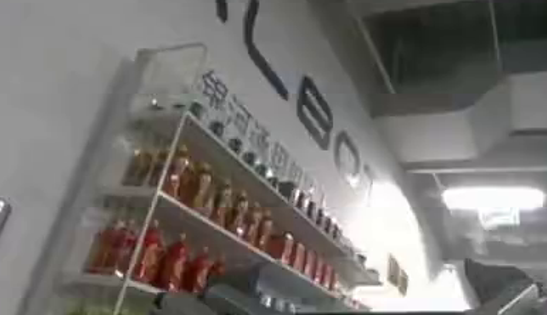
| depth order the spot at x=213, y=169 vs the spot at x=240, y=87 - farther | The spot at x=240, y=87 |
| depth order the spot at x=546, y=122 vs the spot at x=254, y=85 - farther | The spot at x=546, y=122 |
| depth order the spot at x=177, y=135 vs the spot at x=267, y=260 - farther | The spot at x=267, y=260 |
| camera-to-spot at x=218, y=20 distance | 2.71 m |
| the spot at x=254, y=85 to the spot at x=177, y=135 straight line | 1.29 m |
